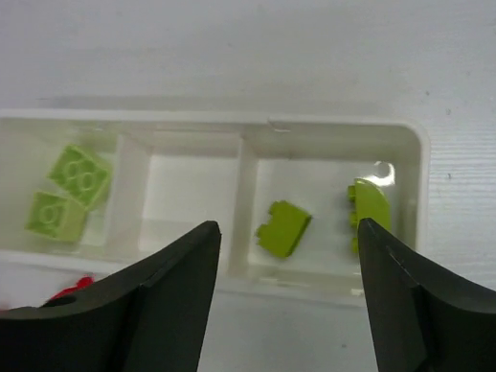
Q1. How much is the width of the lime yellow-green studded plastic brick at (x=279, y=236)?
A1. 2.2 cm, roughly.

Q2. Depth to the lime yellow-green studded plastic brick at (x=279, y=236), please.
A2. Roughly 23.0 cm from the viewpoint.

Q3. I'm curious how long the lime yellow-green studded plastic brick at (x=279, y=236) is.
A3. Looks like 3.1 cm.

